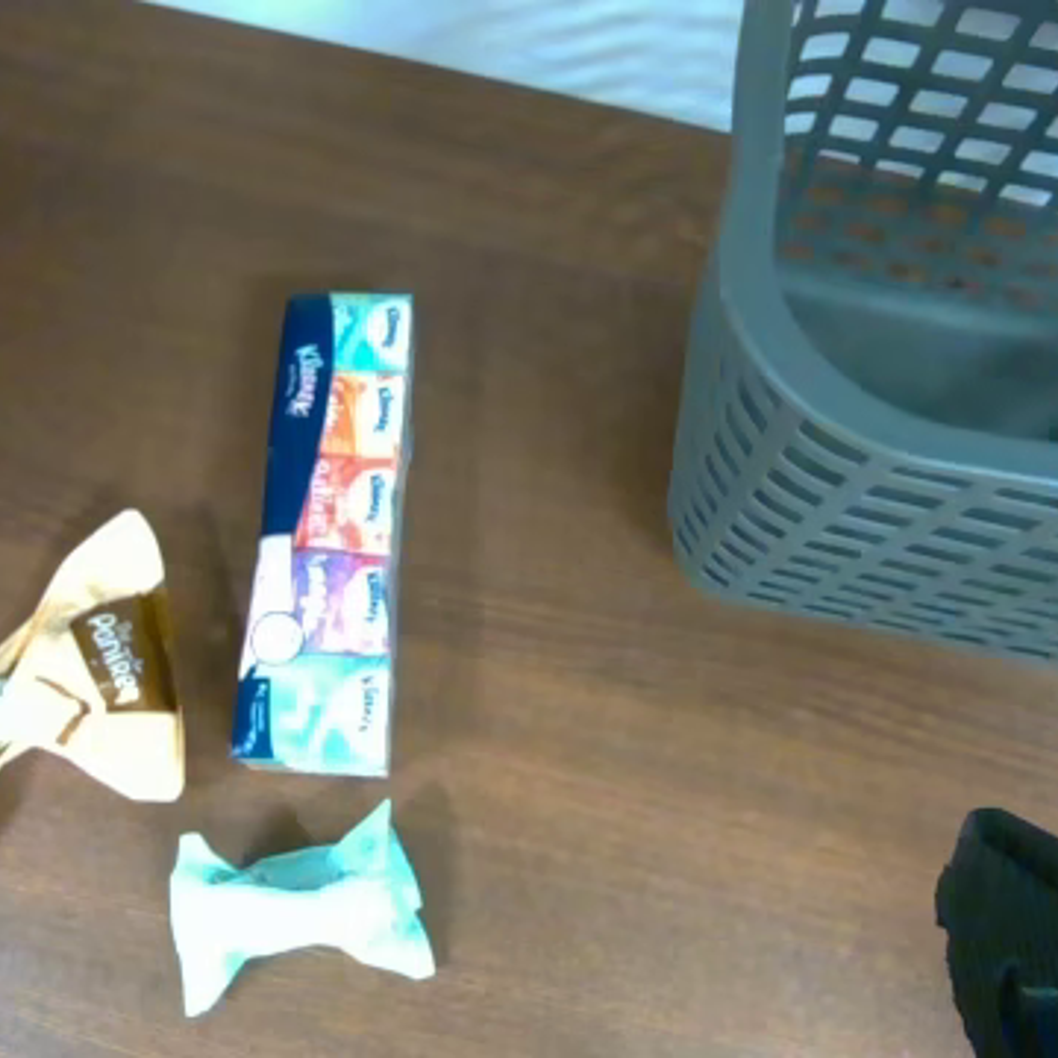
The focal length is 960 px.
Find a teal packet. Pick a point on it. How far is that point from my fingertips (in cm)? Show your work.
Where the fingertips would meet: at (478, 868), depth: about 9.5 cm
Teal packet: at (330, 894), depth: about 43.4 cm
Ahead = object depth - fingertip depth = 43.4 - 9.5 = 33.9 cm
Right of the fingertips: about -7.1 cm
Down from the fingertips: about 13.2 cm
Straight-line distance = sqrt(ahead^2 + right^2 + down^2) = sqrt(33.9^2 + (-7.1)^2 + 13.2^2) = 37.1 cm
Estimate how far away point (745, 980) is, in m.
0.479
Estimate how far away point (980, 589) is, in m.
0.418
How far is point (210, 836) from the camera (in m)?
0.487
